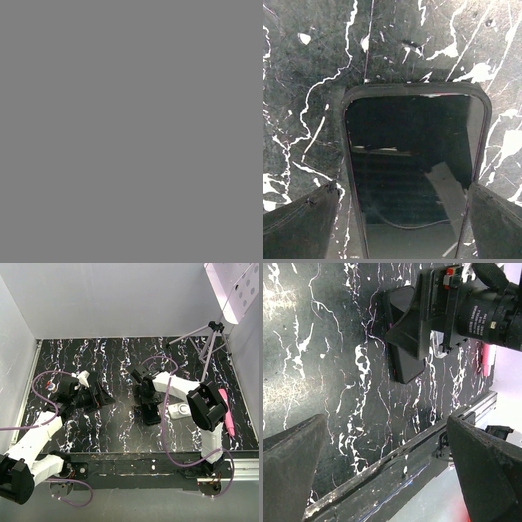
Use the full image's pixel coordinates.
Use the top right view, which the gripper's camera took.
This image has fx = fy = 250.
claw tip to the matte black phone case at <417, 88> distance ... 61 millimeters
